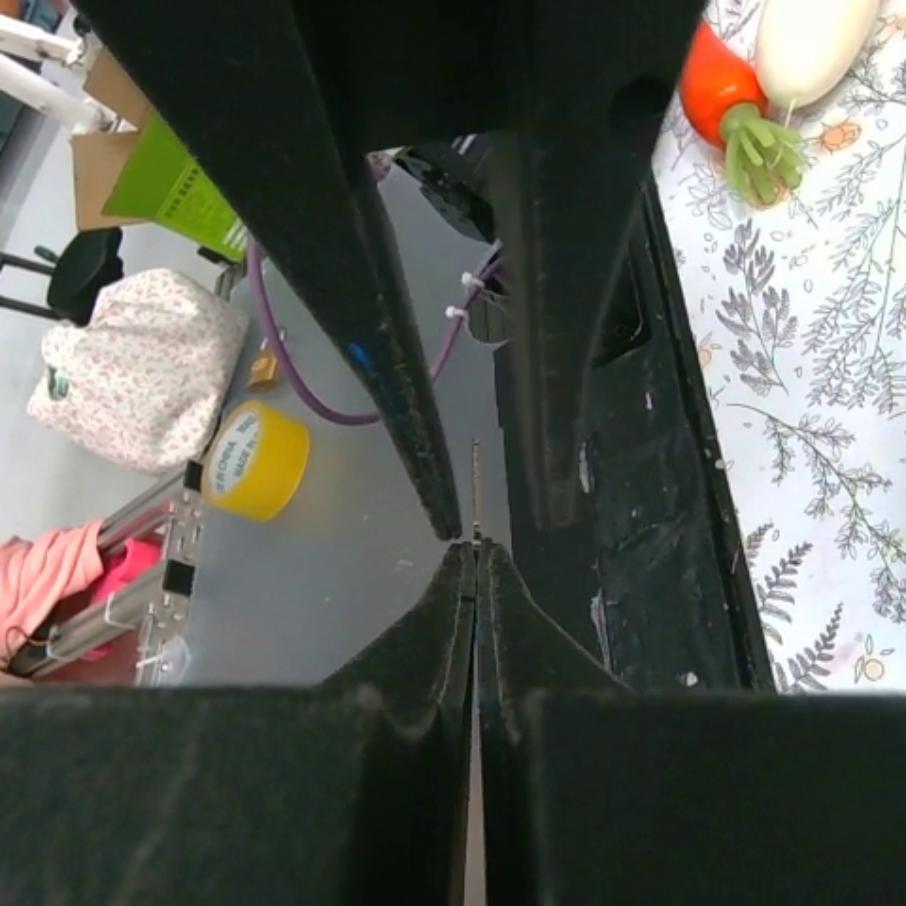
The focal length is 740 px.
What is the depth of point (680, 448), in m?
0.38
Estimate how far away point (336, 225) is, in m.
0.10
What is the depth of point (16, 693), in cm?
3.4
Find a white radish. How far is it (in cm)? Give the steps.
Location: (810, 38)
Endpoints: (755, 54), (857, 54)
Span in pixels = 857 - 755 = 102 px
Actual span ≈ 5.2 cm
Distance from the camera = focal length * actual span / span in pixels = 740 * 5.2 / 102 = 37.7 cm
